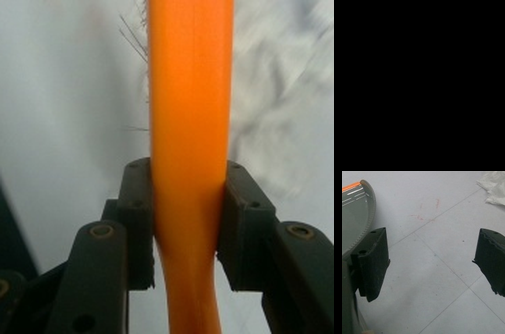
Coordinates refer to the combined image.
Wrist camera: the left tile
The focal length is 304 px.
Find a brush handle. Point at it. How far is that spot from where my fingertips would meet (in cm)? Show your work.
Where the fingertips would meet: at (179, 184), depth ~ 11.2 cm
Brush handle: at (188, 140), depth ~ 8.3 cm
Ahead = object depth - fingertip depth = 8.3 - 11.2 = -2.9 cm
Right of the fingertips ~ 0.0 cm
Down from the fingertips ~ -1.4 cm
Straight-line distance = sqrt(ahead**2 + right**2 + down**2) = sqrt((-2.9)**2 + 0.0**2 + (-1.4)**2) = 3.2 cm
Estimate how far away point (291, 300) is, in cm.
6.3
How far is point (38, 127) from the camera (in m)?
0.214
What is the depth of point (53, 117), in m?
0.215
